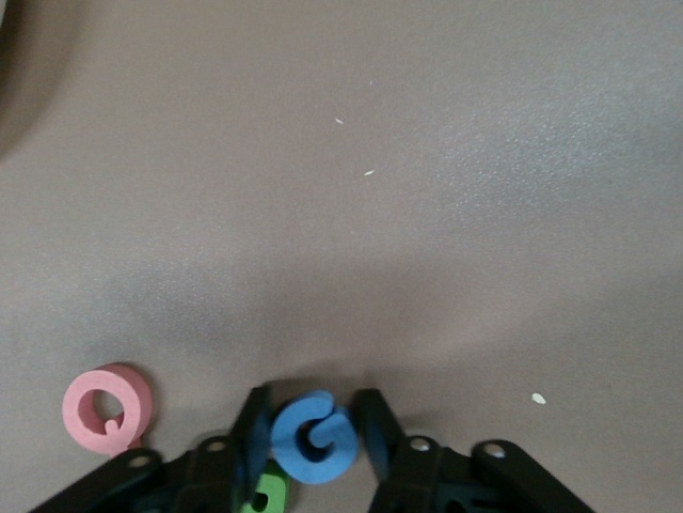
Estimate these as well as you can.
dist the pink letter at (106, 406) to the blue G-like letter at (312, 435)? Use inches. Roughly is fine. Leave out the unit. 3
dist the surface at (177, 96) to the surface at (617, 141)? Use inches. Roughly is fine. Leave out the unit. 6
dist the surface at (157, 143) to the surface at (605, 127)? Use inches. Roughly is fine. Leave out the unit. 6
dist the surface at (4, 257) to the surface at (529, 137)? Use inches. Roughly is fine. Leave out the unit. 8
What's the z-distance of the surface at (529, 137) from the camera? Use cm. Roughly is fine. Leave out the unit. 14
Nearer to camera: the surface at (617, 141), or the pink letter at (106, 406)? surface at (617, 141)
